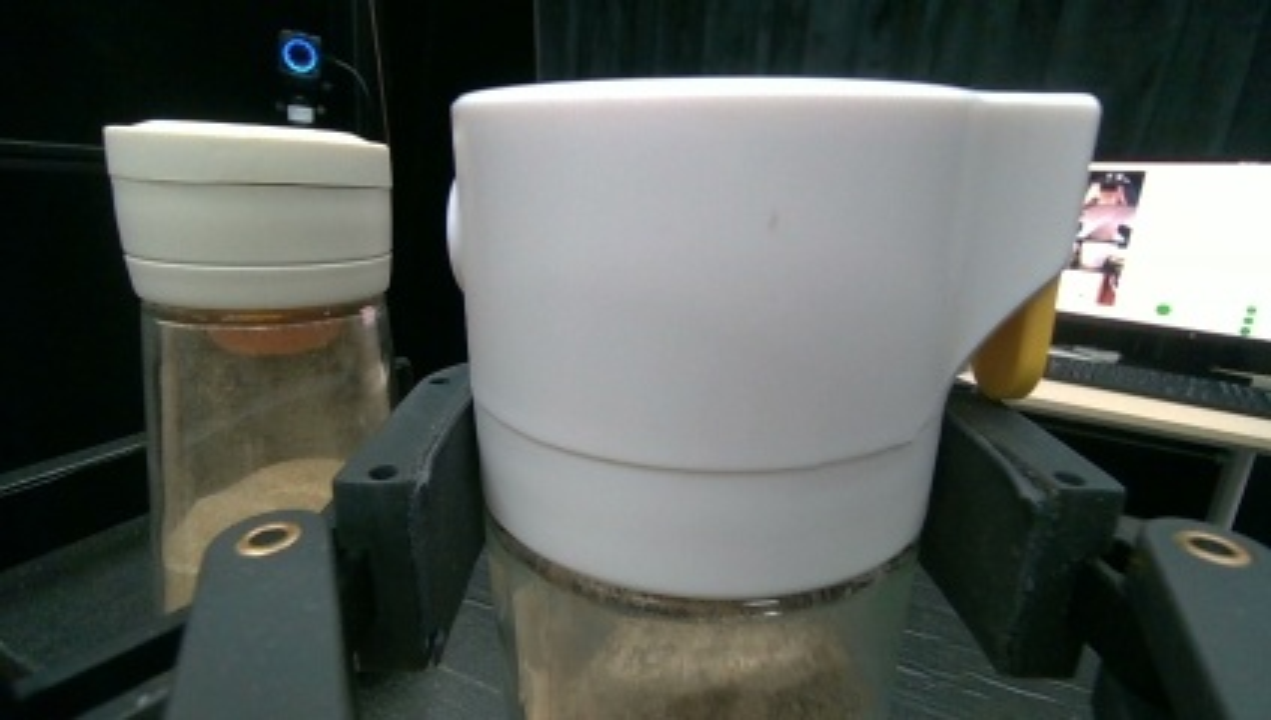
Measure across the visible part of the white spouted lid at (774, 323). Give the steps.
Physical size ~ 5.1 cm
Opposite edges: (774, 79), (774, 595)
Apparent size = 595 - 79 = 516 px
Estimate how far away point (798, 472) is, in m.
0.07
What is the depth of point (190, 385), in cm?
13.4
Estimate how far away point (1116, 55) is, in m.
2.08
